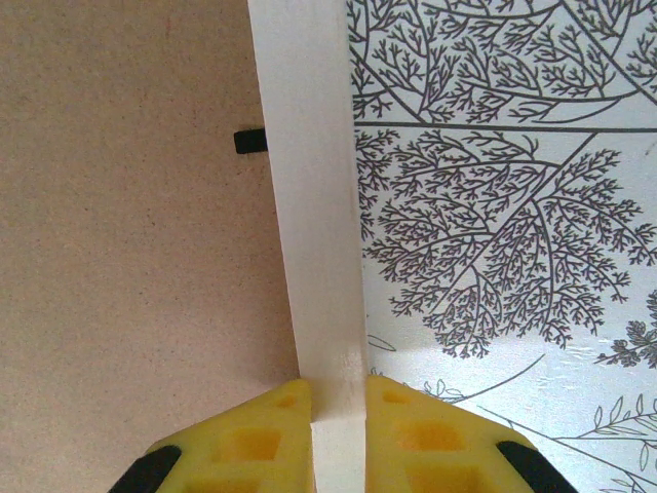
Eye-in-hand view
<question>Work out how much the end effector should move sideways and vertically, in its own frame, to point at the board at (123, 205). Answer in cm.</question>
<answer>Shift 5.0 centimetres left and 4.0 centimetres up.</answer>
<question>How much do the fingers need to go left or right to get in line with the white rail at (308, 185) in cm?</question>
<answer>Something like 0.6 centimetres left.</answer>
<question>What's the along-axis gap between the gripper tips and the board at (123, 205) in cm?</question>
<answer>Approximately 2.1 centimetres.</answer>
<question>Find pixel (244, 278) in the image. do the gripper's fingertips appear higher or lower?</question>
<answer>In the image, the gripper's fingertips appear lower than pixel (244, 278).</answer>
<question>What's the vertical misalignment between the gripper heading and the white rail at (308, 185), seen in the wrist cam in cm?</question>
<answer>A correction of 4.8 centimetres up.</answer>
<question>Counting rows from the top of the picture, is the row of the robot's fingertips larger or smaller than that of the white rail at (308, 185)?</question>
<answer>The row number is larger for the robot's fingertips.</answer>
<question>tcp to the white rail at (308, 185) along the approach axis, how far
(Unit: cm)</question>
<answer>About 0.9 centimetres along the axis.</answer>
